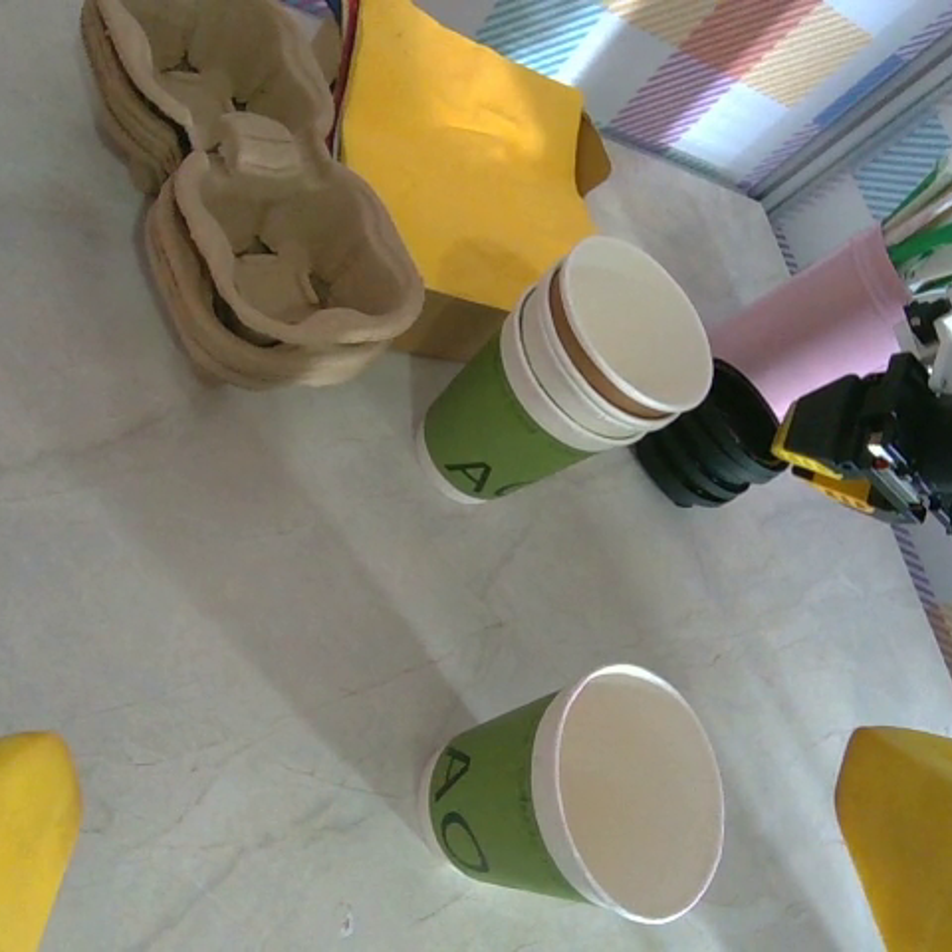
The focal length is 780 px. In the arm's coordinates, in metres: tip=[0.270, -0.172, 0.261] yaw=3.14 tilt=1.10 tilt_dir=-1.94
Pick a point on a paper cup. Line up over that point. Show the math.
Paper cup: pixel (586, 798)
Where the gripper would land: (53, 877)
Error right in the picture ≈ 0.187 m
Error up in the picture ≈ 0.031 m
Picture right, in the arm's axes = (cos(yaw), sin(yaw)) = (cos(3.14), sin(3.14)) = (-1.000, 0.002)
Picture up, in the arm's axes = (-sin(yaw), cos(yaw)) = (-0.002, -1.000)
Move = error right × picture right + error up × picture up = 0.187 × (-1.000, 0.002) + 0.031 × (-0.002, -1.000) = (-0.187, -0.031) m
Goal = tip + move = (0.270, -0.172) + (-0.187, -0.031) = (0.083, -0.203) m
Distance to move = √((-0.187)² + (-0.031)²) = 0.190 m
Lined up before moving (within 0.02 m)? 0.190 ≥ 0.02, so no
